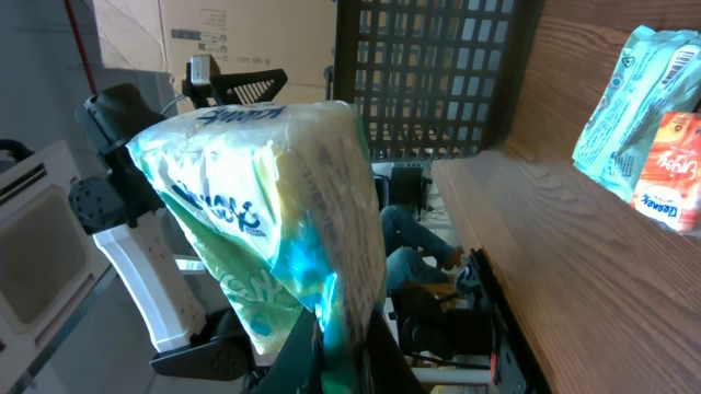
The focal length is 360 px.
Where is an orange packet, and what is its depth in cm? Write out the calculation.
Location: (665, 198)
Edge pixels: (665, 114), (665, 226)
Size in pixels = 226 − 114 = 112 px
Physical size ≈ 8.0 cm
Depth = focal length × physical size / size in pixels = 360 × 8.0 / 112 = 25.7 cm
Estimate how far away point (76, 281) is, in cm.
344.2
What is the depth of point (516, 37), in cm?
47.7
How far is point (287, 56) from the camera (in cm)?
94.1
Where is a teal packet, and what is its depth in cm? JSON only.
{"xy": [655, 78], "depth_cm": 26.5}
